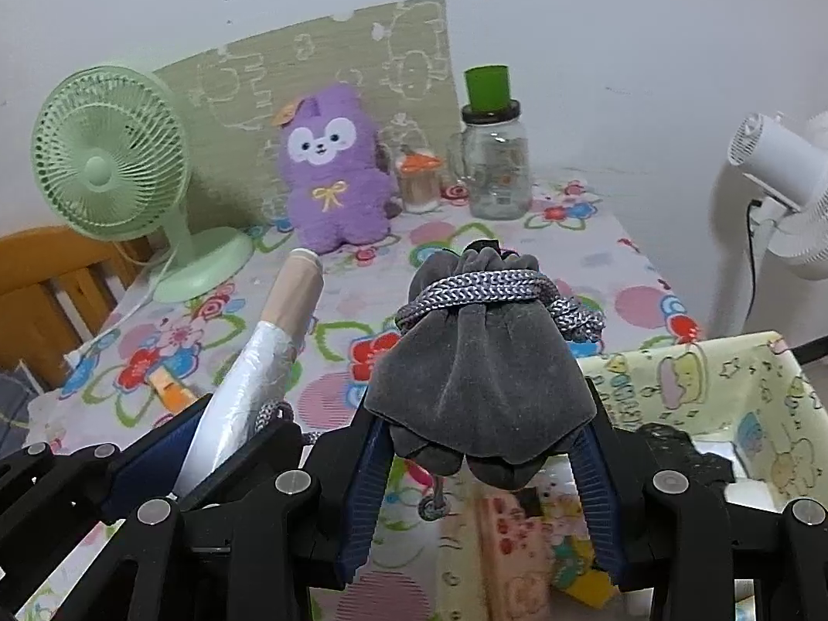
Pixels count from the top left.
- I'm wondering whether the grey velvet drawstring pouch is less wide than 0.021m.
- No
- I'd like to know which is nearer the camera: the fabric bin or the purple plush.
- The fabric bin
